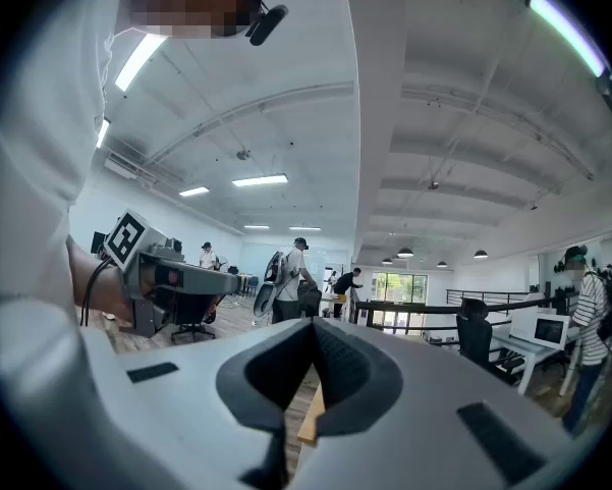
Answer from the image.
- Report the depth value at point column 242, row 303. Give it in m. Round it.
- 4.6 meters
- Which object, point column 233, row 125 or point column 178, row 184, has more distance to the camera?
- Point column 178, row 184
- Can you tell me whether point column 224, row 144 or point column 243, row 111 is closer to the camera?
- Point column 243, row 111
- Where along the depth axis is point column 453, row 210, counting from the camera, in m? Round it.
- 3.7 meters
- What's the depth of point column 247, row 202 in this frame, in m? Round it.
- 5.5 meters
- how far between point column 224, row 144 and point column 178, row 184
Give it in m. Round it.
- 2.9 meters
